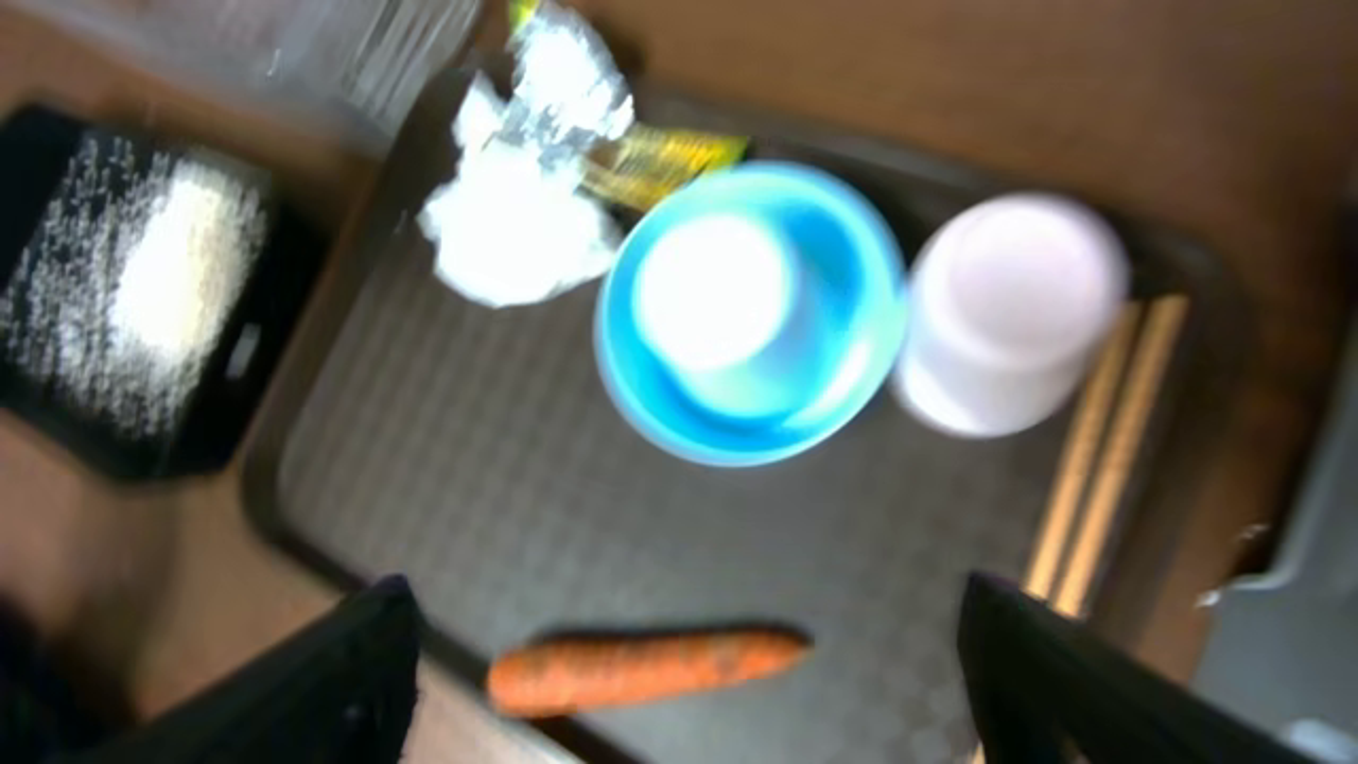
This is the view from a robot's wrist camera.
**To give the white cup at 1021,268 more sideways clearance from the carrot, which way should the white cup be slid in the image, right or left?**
right

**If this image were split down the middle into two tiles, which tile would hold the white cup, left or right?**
right

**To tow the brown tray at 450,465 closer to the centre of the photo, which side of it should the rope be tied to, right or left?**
right

